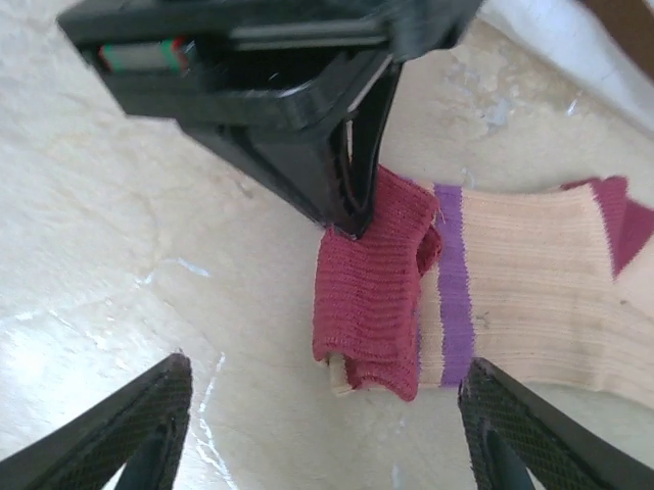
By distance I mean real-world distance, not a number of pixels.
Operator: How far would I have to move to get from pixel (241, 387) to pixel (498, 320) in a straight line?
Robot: 4.4 in
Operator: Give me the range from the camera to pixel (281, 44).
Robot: 3.2 in
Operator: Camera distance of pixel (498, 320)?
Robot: 6.8 in
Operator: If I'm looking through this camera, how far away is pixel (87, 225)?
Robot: 6.7 in
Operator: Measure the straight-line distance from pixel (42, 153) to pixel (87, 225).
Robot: 1.6 in
